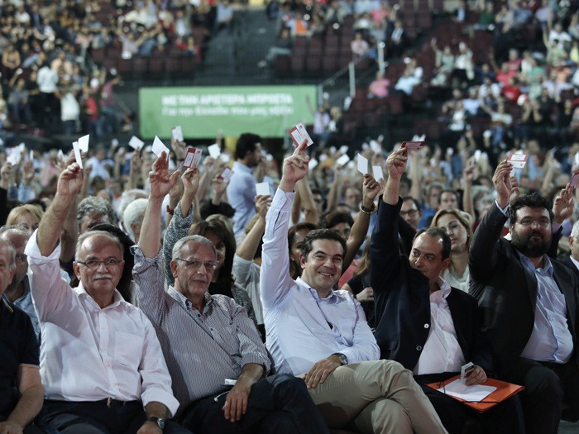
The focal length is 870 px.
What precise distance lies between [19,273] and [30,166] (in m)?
3.61

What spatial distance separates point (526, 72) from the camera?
639 inches

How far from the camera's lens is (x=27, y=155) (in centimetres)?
1250

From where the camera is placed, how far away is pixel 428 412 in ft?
11.8

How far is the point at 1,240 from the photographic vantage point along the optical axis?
321cm

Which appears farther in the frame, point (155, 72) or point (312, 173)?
point (155, 72)

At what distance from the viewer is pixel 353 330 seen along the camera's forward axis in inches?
160

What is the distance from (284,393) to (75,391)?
2.71 ft

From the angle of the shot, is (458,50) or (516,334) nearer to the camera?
(516,334)

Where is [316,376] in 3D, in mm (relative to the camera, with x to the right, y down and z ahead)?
(116, 691, 3752)

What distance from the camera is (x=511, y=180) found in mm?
4711

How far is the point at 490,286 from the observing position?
444 cm

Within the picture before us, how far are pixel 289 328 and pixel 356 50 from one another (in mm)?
14379

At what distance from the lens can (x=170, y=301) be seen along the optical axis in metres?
3.76

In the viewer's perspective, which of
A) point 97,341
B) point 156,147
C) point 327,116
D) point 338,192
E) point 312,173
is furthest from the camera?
point 327,116

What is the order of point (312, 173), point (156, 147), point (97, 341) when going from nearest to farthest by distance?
point (97, 341), point (156, 147), point (312, 173)

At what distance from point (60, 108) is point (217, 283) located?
40.5 feet

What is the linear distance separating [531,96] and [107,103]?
24.9 feet

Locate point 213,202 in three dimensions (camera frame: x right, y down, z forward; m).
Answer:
(-0.56, -0.11, 6.43)

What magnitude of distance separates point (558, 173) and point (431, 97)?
518cm

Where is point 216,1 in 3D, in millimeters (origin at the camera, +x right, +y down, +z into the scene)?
(-1732, -5108, 20498)

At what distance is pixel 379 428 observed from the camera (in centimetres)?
361

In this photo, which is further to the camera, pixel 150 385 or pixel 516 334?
pixel 516 334
